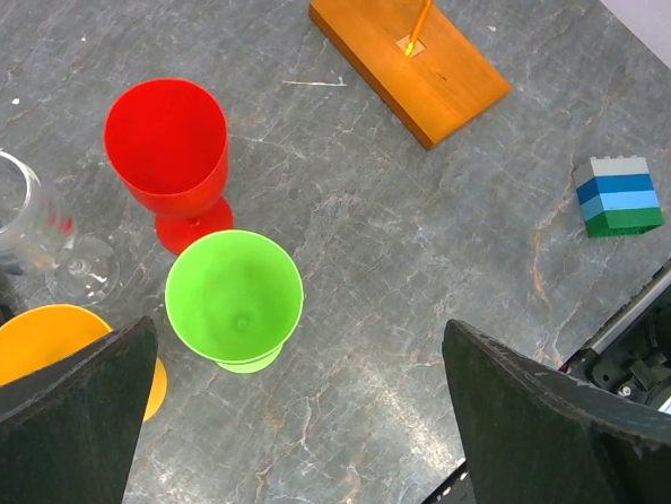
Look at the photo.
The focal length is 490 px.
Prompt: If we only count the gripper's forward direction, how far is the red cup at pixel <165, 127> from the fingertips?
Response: ~9.2 inches.

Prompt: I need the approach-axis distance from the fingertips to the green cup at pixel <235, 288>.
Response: ~6.0 inches.

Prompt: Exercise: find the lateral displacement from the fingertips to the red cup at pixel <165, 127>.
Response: 4.0 inches to the left.

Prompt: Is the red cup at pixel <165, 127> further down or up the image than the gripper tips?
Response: Up.

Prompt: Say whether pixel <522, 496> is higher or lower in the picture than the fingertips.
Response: Lower.

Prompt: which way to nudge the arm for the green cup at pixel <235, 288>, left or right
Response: Left.

